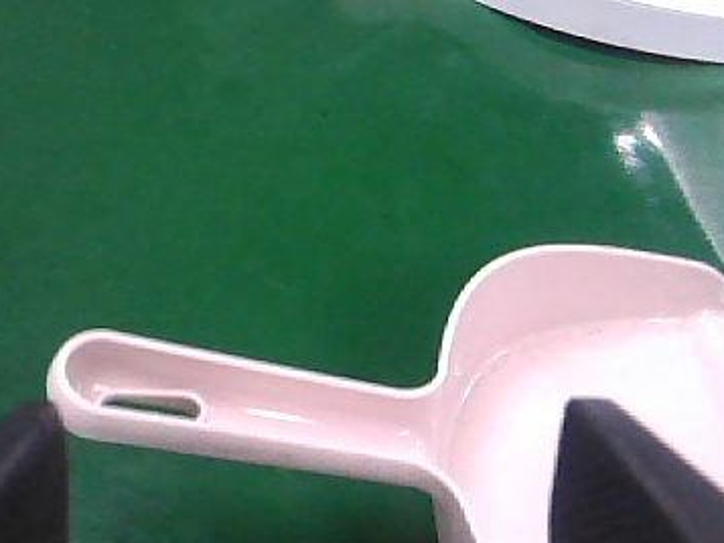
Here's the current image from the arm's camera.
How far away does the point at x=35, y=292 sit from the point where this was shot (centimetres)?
42.0
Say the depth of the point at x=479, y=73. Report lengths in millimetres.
574
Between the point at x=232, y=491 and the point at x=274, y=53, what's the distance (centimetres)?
27.6
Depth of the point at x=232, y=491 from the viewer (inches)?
14.7
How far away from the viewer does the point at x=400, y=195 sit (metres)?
0.497
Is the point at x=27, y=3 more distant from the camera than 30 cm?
Yes
